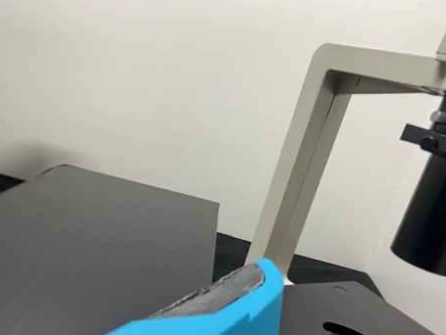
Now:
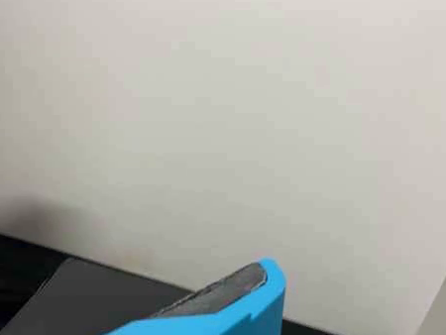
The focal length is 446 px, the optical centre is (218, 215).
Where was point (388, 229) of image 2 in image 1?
[348, 160]
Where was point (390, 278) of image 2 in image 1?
[352, 205]
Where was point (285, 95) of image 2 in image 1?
[252, 40]
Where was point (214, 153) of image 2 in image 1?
[192, 95]
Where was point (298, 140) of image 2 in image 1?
[265, 80]
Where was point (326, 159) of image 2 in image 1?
[291, 97]
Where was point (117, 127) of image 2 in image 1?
[106, 75]
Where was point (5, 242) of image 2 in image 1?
[13, 183]
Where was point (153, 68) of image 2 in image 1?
[135, 20]
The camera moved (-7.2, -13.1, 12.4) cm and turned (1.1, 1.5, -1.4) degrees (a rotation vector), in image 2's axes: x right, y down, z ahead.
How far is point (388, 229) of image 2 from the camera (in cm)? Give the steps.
Same point in image 1: (348, 160)
Lens distortion: small
Without the rotation = (348, 160) rotated by (-1.1, -1.5, 1.4) degrees = (336, 172)
Parallax in y = 172 - 229 = -57 px
Pixels from centre = 172 - 215 = -43 px
Depth = (focal length * move down - pixels from centre * move ahead) / parallax = (446 * (-13.1) - (-43) * 12.4) / (-57) = (-5842.6 - (-533.2)) / (-57) = -5309.4 / (-57) = 93.1 cm
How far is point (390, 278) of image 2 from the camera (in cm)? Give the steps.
Same point in image 1: (352, 205)
Lens distortion: small
Without the rotation = (352, 205) rotated by (-1.1, -1.5, 1.4) degrees = (339, 217)
Parallax in y = 217 - 278 = -61 px
Pixels from centre = 217 - 215 = 2 px
Depth = (focal length * move down - pixels from centre * move ahead) / parallax = (446 * (-13.1) - 2 * 12.4) / (-61) = (-5842.6 - 24.8) / (-61) = -5867.4 / (-61) = 96.2 cm
